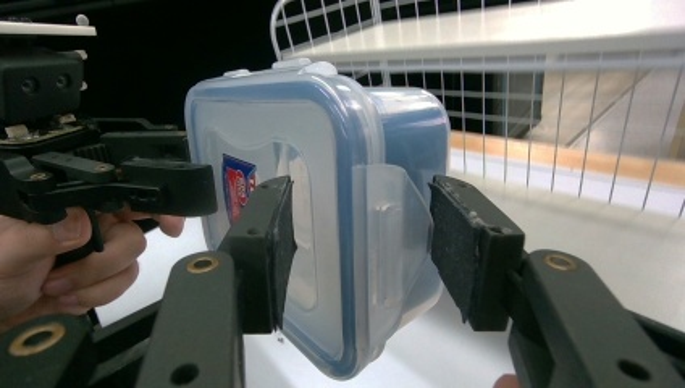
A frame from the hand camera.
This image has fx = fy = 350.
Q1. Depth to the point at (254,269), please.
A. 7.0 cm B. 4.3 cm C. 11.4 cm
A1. A

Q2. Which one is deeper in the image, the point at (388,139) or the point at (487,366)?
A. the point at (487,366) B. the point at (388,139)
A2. A

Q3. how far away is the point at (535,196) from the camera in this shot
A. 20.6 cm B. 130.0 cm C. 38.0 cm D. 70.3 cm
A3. C

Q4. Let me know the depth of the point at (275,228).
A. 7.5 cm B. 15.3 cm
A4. A

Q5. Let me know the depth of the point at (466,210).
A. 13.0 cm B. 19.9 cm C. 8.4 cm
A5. C

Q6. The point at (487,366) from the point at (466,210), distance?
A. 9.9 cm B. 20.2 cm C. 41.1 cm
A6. B

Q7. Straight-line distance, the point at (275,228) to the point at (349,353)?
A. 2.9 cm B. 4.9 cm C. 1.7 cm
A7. B

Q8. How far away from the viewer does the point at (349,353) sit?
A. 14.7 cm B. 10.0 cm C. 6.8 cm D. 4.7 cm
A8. B

